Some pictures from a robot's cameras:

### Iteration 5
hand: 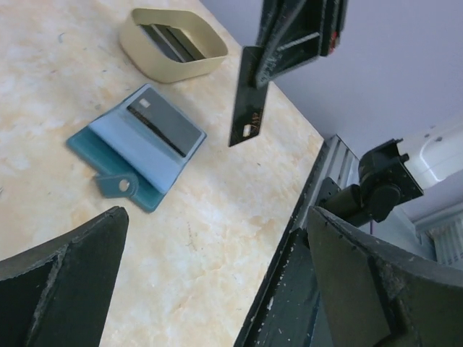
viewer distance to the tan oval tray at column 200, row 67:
0.46 meters.

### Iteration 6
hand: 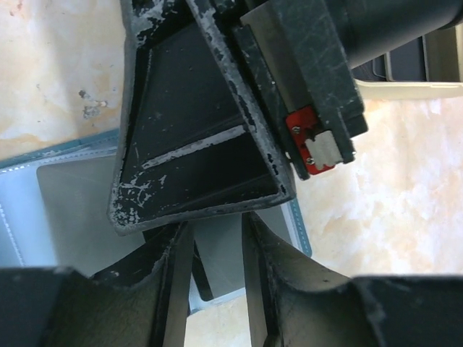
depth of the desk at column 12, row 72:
0.13 meters.
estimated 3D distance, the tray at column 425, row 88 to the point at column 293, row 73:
0.14 meters.
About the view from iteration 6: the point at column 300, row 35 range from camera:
0.07 meters.
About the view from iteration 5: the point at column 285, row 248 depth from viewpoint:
0.41 meters.
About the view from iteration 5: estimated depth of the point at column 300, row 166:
0.57 meters.
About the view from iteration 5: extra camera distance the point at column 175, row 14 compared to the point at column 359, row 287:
0.39 meters.
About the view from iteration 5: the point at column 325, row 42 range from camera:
0.29 meters.
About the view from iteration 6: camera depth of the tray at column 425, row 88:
0.18 meters.
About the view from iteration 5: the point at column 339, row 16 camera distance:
0.28 meters.
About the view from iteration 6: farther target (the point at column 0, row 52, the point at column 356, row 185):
The point at column 356, row 185.
